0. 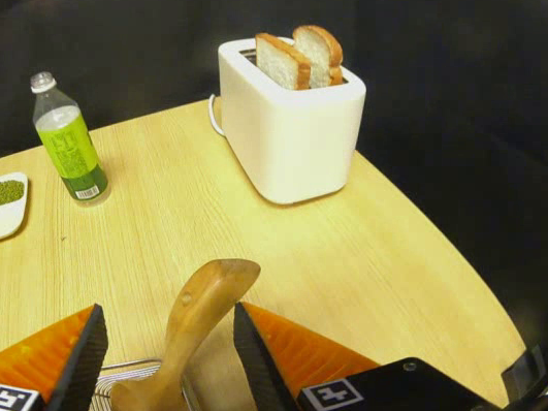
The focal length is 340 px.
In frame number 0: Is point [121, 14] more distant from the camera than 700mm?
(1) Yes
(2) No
(2) No
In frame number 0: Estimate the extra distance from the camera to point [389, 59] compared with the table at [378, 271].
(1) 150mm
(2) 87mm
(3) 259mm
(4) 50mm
(3) 259mm
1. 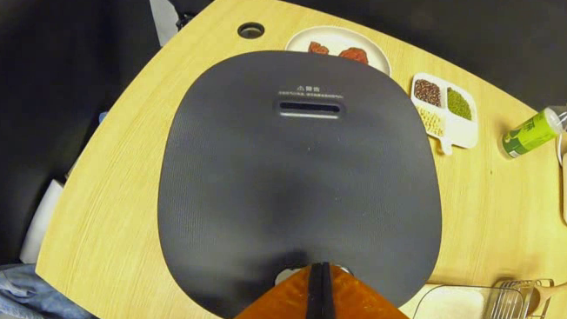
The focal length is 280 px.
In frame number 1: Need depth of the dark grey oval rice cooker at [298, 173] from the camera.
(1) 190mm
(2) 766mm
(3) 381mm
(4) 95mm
(1) 190mm
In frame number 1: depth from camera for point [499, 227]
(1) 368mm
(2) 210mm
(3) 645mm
(1) 368mm
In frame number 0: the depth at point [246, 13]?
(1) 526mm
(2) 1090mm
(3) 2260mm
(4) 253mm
(1) 526mm
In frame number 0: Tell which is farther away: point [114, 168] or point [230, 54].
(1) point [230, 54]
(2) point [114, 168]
(2) point [114, 168]
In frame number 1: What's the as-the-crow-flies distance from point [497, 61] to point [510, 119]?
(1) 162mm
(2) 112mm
(1) 162mm
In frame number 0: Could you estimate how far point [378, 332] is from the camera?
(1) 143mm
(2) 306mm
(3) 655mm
(2) 306mm
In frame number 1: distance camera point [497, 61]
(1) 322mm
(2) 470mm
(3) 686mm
(2) 470mm
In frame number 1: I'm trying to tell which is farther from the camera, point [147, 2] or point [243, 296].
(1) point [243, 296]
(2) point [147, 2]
(2) point [147, 2]
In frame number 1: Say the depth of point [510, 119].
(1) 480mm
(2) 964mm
(1) 480mm
